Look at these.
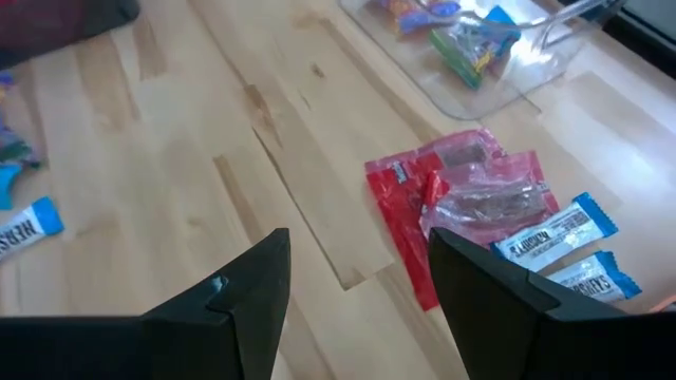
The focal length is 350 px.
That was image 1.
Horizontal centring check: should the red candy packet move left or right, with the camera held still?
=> left
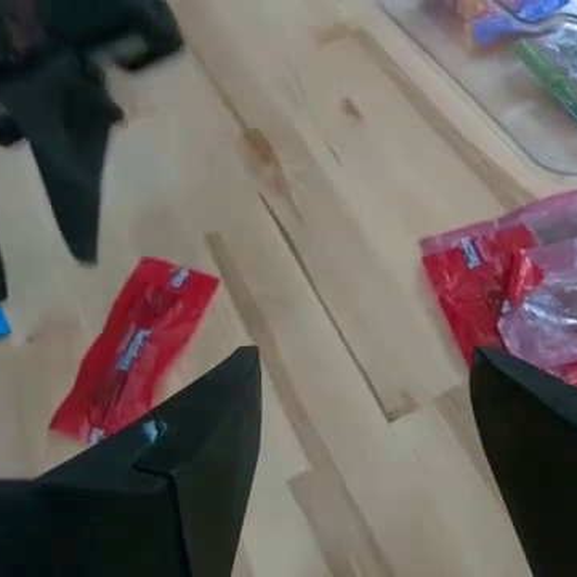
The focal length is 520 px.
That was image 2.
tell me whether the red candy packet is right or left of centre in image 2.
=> left
